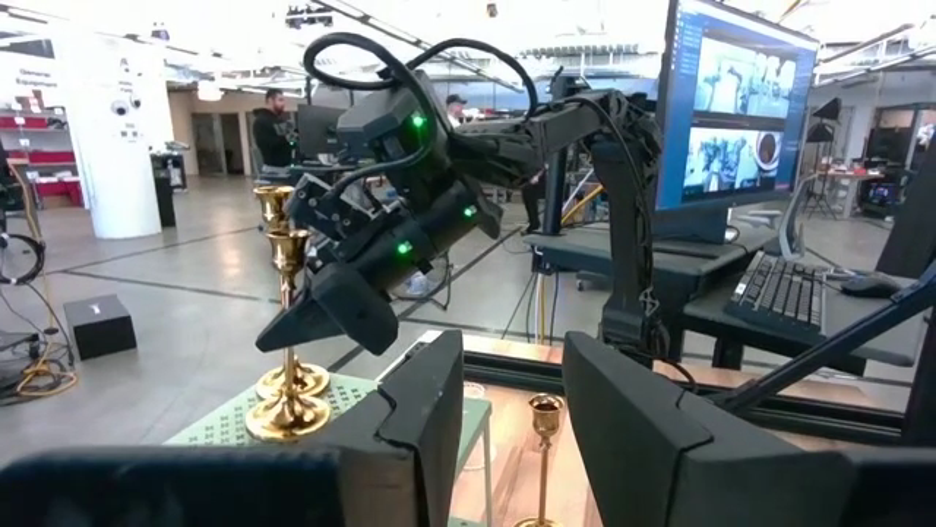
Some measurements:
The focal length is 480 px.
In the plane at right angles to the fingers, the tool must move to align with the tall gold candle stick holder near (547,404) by six centimetres right and twenty-one centimetres down.
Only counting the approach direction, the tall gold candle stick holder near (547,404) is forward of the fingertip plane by twenty-seven centimetres.
